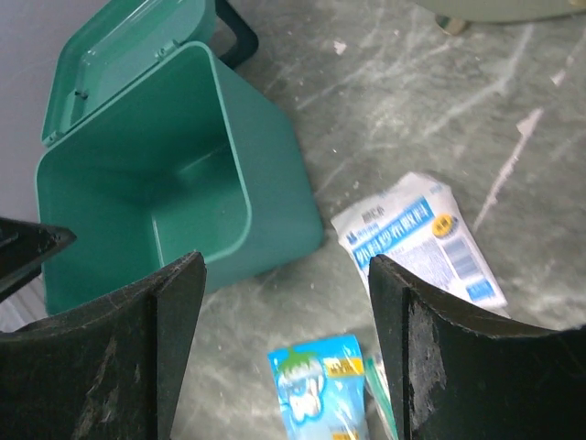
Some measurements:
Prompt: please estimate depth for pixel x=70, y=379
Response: 64 mm

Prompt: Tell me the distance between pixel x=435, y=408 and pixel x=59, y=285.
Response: 326 mm

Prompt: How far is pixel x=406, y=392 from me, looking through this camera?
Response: 101 mm

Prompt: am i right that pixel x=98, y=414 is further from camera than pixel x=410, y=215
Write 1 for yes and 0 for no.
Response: 0

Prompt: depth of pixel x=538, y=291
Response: 246 mm

